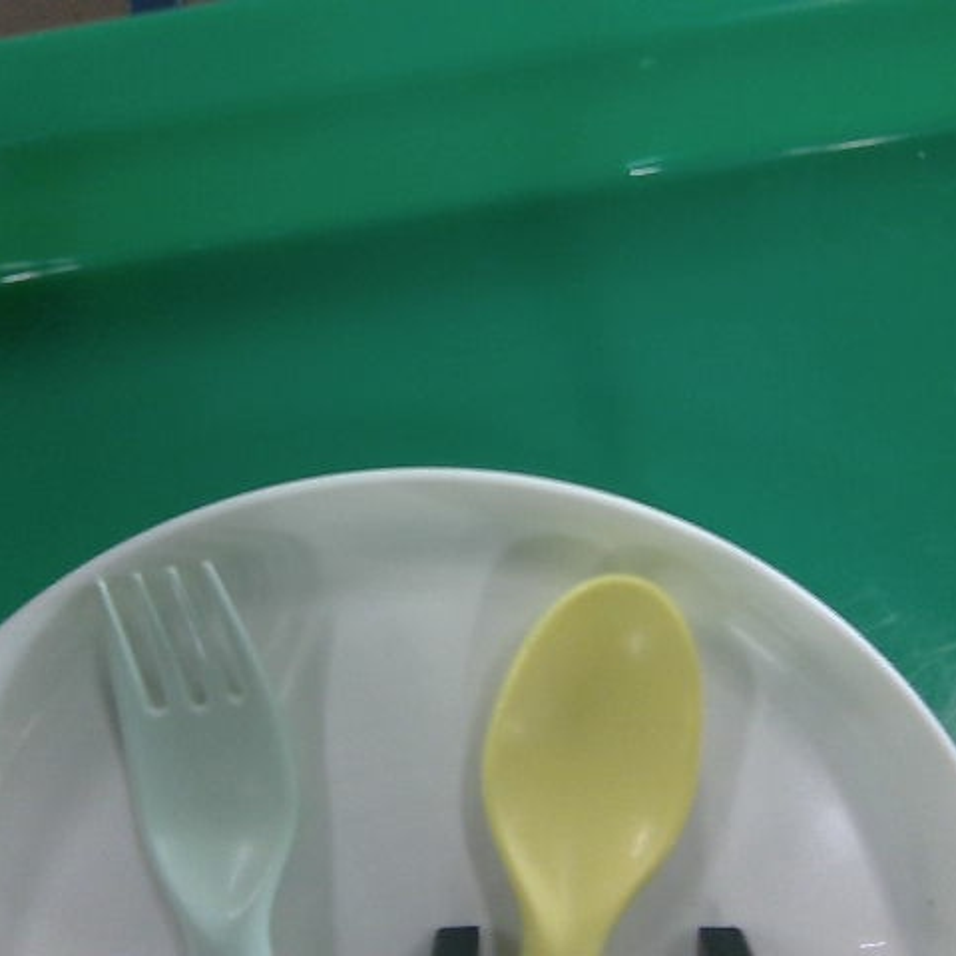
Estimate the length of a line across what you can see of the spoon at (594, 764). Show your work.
Physical span ≈ 3.4 cm
Edge pixels: (480, 764), (700, 764)
Span in the image = 700 − 480 = 220 px
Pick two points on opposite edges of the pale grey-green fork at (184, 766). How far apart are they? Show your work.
Physical span ≈ 2.5 cm
Edge pixels: (128, 779), (289, 743)
Span in the image = √((289 − 128)² + (779 − 743)²) = 165 px
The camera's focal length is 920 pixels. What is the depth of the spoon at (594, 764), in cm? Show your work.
Depth = focal length × physical span ÷ span in the image = 920 × 3.4 ÷ 220 = 14.2 cm
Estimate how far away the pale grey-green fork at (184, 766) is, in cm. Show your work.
Depth = focal length × physical span ÷ span in the image = 920 × 2.5 ÷ 165 = 13.9 cm
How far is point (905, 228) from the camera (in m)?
0.15
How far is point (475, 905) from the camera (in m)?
0.15
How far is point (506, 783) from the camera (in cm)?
14.2
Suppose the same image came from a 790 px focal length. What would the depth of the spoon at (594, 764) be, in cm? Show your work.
Depth = focal length × physical span ÷ span in the image = 790 × 3.4 ÷ 220 = 12.2 cm
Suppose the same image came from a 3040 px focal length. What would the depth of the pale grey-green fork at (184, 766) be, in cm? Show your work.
Depth = focal length × physical span ÷ span in the image = 3040 × 2.5 ÷ 165 = 46.1 cm
